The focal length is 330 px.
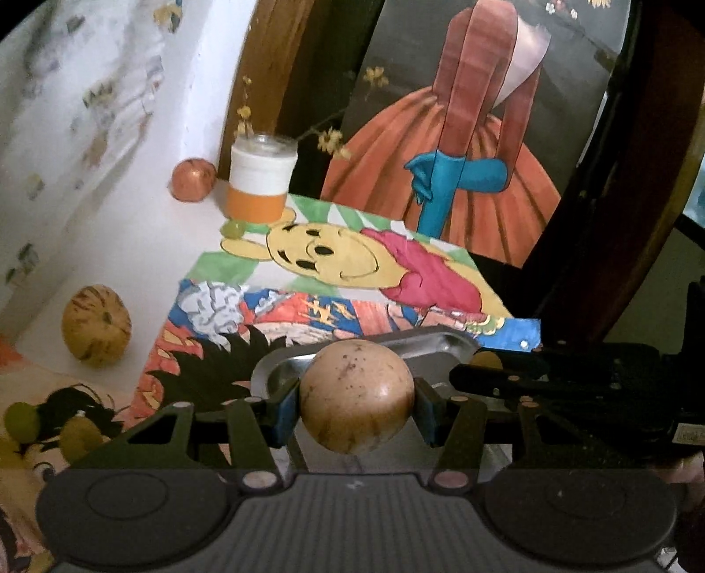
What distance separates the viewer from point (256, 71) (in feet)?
1.162

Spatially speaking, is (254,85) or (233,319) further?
(254,85)

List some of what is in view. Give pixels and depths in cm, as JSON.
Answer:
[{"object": "white-and-orange jar", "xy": [260, 183], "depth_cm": 35.6}, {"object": "striped yellow fruit", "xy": [96, 325], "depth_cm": 15.6}, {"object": "green grape", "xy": [233, 228], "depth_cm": 35.2}, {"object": "round tan fruit", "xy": [357, 396], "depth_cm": 12.0}, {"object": "orange-red fruit", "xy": [193, 179], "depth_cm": 36.8}, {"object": "metal tray", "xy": [423, 341], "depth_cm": 28.2}]

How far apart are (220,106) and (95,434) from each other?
1.465ft

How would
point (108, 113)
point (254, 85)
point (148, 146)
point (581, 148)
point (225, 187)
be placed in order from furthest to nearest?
point (581, 148)
point (225, 187)
point (254, 85)
point (148, 146)
point (108, 113)

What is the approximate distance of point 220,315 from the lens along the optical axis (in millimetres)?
253

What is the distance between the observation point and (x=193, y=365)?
207 mm

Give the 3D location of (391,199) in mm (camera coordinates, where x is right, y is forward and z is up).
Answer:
(83, 716, 243)

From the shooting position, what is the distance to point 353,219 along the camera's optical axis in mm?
473

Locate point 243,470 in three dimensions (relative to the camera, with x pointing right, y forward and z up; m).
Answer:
(-0.024, 0.061, -0.036)

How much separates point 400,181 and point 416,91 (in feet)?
0.687

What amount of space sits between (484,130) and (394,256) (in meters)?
0.440

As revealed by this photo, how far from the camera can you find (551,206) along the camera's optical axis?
731 mm

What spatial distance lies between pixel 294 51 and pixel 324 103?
23.6cm

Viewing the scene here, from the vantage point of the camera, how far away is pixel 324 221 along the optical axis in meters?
0.447

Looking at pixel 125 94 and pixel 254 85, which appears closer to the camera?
pixel 125 94

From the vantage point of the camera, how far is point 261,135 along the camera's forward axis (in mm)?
359

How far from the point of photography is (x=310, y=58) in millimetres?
463
